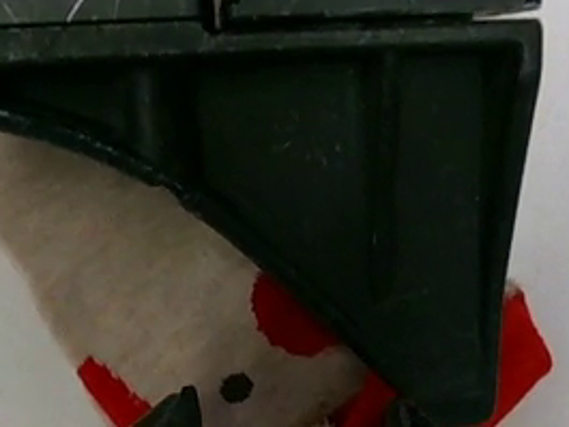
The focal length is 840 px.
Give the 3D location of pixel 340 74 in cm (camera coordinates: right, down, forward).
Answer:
(0.9, -2.2, 13.6)

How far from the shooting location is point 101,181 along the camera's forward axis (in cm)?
19.1

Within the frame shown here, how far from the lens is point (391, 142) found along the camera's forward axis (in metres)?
0.139

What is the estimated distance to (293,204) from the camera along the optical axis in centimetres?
14.0

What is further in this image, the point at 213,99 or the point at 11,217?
the point at 11,217

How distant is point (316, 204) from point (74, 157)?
7.3 centimetres

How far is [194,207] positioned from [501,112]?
0.052m

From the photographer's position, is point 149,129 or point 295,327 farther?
point 295,327

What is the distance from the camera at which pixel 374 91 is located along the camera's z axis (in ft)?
0.447

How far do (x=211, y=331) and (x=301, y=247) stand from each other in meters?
0.050

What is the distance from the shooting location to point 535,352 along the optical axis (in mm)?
177

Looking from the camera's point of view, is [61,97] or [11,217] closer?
[61,97]

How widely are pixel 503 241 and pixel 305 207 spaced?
0.114 feet

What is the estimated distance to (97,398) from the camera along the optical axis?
178mm

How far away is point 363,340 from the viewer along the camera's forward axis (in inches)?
5.74

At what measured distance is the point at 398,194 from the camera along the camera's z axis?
141mm

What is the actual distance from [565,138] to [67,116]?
0.136 meters

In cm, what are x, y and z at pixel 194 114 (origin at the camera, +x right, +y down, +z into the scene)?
(-1.4, -1.5, 13.5)

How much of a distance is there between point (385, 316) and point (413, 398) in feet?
0.054

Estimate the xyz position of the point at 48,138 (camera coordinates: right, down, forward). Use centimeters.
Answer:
(-3.4, -1.1, 12.7)

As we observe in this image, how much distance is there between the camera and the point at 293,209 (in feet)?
0.460
